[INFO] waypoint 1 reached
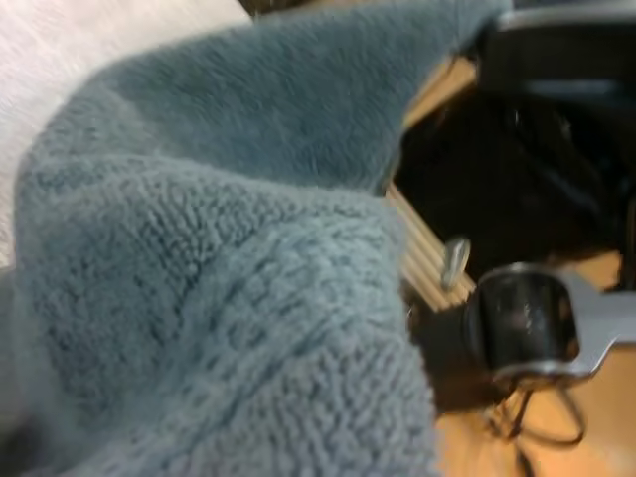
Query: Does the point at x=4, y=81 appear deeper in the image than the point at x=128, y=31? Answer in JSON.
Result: {"answer": false}
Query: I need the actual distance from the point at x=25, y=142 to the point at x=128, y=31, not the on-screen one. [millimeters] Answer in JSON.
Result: {"answer_mm": 122}
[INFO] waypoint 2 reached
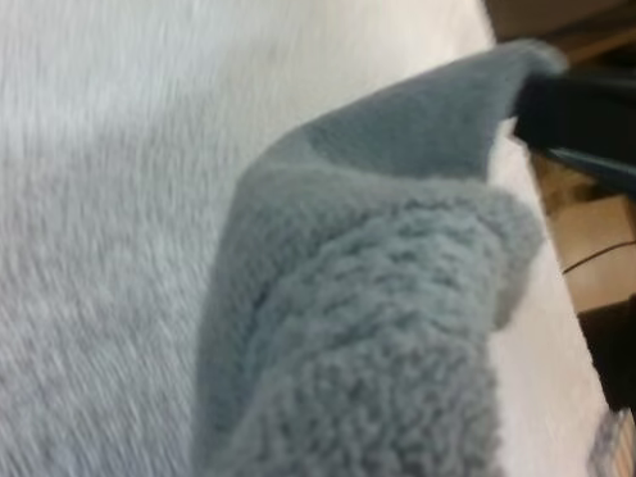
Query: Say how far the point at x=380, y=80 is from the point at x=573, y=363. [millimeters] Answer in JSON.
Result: {"answer_mm": 240}
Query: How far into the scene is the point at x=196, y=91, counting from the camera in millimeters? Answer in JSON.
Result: {"answer_mm": 243}
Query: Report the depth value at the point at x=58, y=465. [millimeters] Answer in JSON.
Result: {"answer_mm": 177}
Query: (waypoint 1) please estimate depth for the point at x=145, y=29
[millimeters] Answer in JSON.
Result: {"answer_mm": 442}
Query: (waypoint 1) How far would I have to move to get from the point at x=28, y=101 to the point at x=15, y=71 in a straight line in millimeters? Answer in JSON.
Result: {"answer_mm": 20}
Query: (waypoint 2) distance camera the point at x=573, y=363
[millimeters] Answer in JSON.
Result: {"answer_mm": 484}
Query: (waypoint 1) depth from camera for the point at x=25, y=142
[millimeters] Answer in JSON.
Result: {"answer_mm": 359}
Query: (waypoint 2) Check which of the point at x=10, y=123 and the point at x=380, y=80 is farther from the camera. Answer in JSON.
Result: {"answer": "point at x=380, y=80"}
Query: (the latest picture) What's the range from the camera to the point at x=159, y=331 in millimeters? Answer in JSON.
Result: {"answer_mm": 211}
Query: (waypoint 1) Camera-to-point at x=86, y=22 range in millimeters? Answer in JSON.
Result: {"answer_mm": 411}
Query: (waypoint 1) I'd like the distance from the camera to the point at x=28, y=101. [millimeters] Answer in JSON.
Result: {"answer_mm": 369}
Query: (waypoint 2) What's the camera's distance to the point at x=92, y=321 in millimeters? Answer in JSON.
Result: {"answer_mm": 193}
